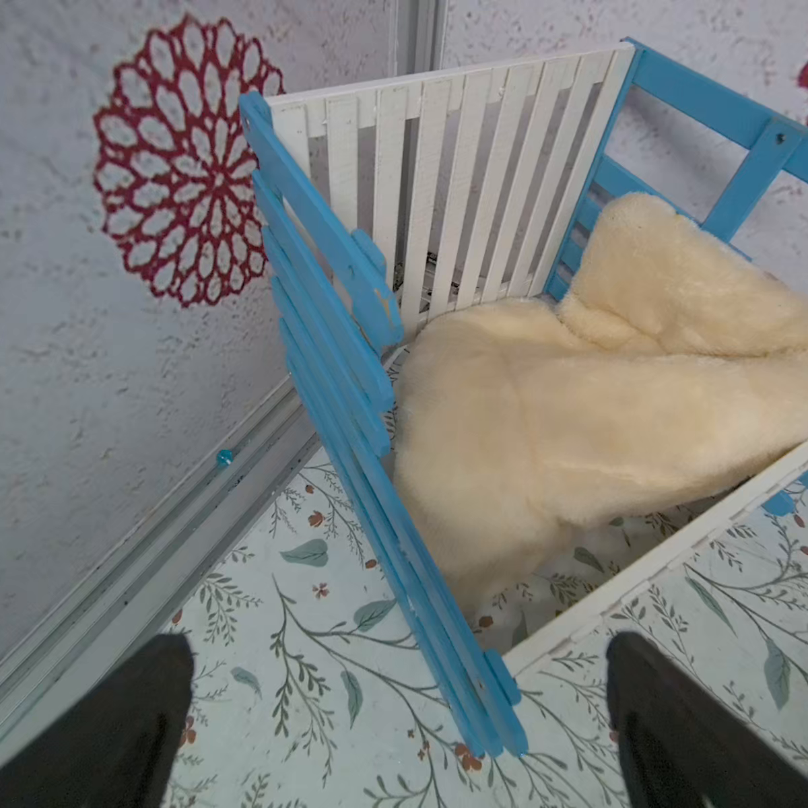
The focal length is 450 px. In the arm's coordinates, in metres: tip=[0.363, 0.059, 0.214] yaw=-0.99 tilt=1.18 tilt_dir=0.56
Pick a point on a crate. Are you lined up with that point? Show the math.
Crate: at (492, 136)
Going straight down, the gripper lands at: (387, 756)
Error right in the image ≈ 0.062 m
Error up in the image ≈ 0.326 m
Image right, in the arm's axes = (cos(yaw), sin(yaw)) = (cos(-0.99), sin(-0.99)) = (0.549, -0.836)
Image up, in the arm's axes = (-sin(yaw), cos(yaw)) = (0.836, 0.549)
Move = error right × image right + error up × image up = 0.062 × (0.549, -0.836) + 0.326 × (0.836, 0.549) = (0.307, 0.127) m
New position = tip + move = (0.363, 0.059) + (0.307, 0.127) = (0.670, 0.186) m
Length of the move = √(0.307² + 0.127²) = 0.332 m
Lined up (within 0.02 m)? 0.332 ≥ 0.02, so no
